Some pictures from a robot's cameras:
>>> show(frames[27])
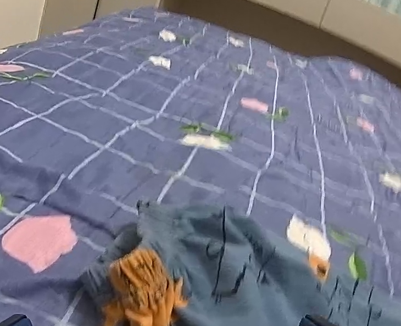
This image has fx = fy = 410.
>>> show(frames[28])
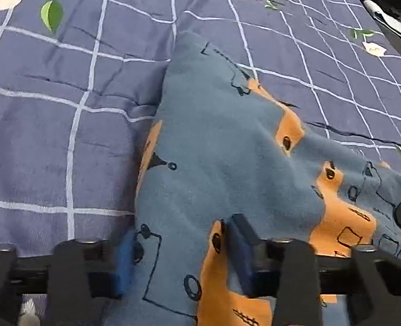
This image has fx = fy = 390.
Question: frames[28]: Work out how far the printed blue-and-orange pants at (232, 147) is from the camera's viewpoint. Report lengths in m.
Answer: 0.182

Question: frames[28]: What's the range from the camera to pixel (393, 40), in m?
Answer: 0.832

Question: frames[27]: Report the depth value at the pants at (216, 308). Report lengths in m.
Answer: 0.183

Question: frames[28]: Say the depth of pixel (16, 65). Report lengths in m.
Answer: 0.207

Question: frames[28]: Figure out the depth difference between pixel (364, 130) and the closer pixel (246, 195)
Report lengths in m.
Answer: 0.174

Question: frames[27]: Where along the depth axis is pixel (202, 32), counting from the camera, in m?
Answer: 1.064

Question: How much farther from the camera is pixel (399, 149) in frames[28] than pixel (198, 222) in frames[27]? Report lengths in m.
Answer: 0.129

